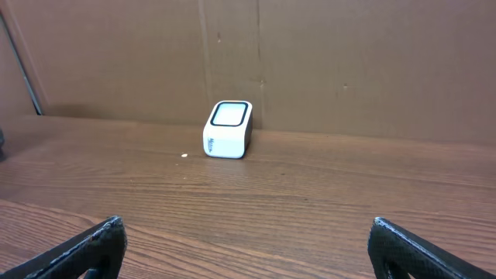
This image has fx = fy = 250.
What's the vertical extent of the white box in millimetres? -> 88
